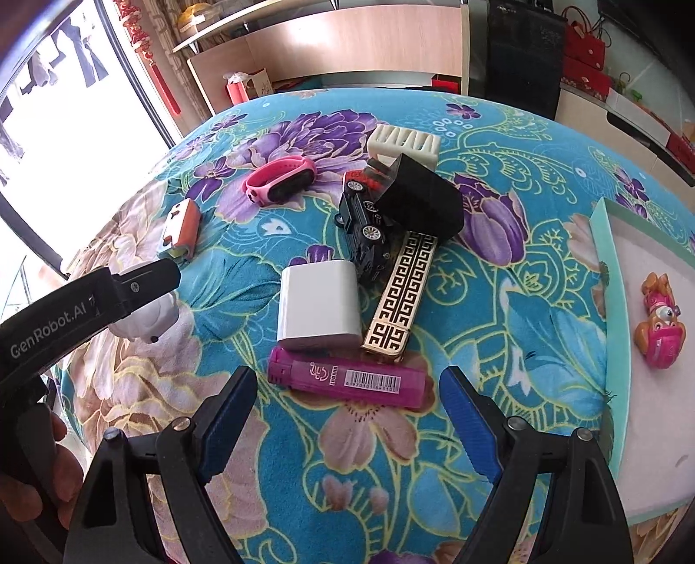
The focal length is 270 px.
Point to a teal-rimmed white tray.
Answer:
(619,318)

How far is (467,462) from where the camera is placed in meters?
0.10

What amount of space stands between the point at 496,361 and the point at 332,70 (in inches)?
62.93

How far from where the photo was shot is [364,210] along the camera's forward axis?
14.7 cm

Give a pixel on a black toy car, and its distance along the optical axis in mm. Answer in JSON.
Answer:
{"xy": [365, 230], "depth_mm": 137}

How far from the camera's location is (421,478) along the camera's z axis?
0.10 m

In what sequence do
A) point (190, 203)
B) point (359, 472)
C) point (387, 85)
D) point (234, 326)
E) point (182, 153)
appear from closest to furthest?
point (359, 472) → point (234, 326) → point (190, 203) → point (182, 153) → point (387, 85)

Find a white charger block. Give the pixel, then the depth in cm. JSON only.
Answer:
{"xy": [319, 303], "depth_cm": 12.9}

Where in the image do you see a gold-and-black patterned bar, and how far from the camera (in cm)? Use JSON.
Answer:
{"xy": [399, 295], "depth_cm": 13.7}

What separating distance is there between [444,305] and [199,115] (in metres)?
1.61

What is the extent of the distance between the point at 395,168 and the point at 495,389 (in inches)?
5.34

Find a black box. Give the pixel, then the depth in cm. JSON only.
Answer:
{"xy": [419, 195], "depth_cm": 13.7}

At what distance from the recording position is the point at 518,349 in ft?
0.40

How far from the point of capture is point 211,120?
38.5 cm

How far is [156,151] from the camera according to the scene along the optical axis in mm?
1174

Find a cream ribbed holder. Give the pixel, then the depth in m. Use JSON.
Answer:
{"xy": [404, 141], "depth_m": 0.161}

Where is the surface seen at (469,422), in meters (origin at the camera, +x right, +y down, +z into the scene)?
(0.045, 0.046, 0.083)

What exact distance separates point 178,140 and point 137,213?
1325 mm

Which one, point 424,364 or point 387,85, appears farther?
point 387,85

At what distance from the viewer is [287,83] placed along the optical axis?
1153 millimetres

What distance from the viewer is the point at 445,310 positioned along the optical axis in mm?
143

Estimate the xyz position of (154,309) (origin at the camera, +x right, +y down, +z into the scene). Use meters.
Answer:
(-0.122, 0.007, 0.138)

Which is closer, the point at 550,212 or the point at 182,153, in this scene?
the point at 550,212
